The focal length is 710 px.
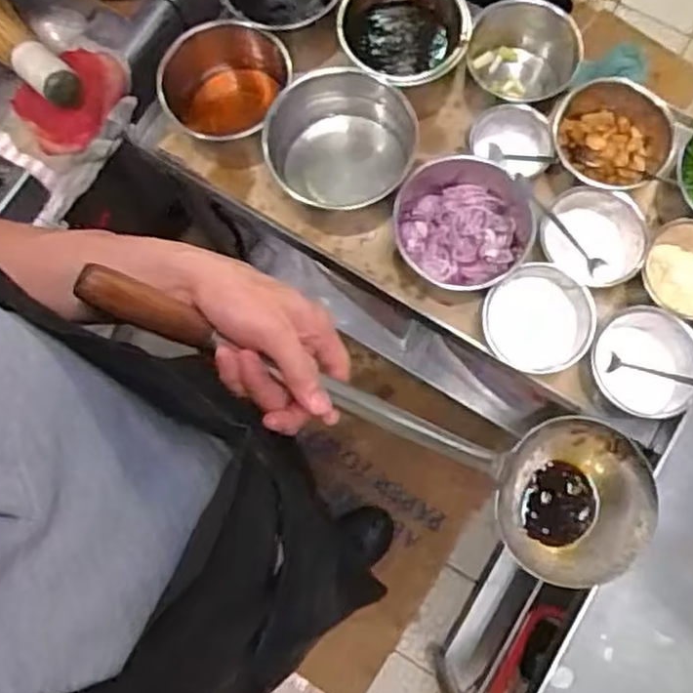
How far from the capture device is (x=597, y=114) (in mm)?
867

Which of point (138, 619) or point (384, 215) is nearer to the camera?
point (138, 619)

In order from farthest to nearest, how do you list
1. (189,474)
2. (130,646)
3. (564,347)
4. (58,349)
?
(564,347)
(189,474)
(58,349)
(130,646)

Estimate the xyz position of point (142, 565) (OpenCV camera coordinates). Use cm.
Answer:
(-9.9, 10.6, 35.5)

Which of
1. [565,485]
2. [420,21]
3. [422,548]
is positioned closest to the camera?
[565,485]

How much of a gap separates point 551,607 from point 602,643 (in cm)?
27.8

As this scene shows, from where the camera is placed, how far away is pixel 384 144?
33.98 inches

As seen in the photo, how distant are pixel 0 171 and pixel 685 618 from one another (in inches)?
35.48

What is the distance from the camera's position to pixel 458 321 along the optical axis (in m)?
0.863

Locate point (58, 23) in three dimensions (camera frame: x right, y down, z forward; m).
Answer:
(-0.413, -0.464, 1.018)

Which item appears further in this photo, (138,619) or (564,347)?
(564,347)

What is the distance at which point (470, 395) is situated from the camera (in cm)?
135.4

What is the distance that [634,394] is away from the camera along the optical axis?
785 mm

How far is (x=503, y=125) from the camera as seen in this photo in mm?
852

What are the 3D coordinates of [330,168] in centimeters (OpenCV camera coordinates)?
(-2.0, -22.2, 87.8)

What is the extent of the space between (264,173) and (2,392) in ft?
2.114

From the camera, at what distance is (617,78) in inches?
32.26

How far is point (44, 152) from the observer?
876 mm

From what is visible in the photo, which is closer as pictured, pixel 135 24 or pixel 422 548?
pixel 135 24

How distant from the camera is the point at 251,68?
3.059 feet

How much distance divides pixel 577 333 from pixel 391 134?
1.074 feet

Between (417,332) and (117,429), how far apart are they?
103.6 cm

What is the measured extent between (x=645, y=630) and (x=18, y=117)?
903mm
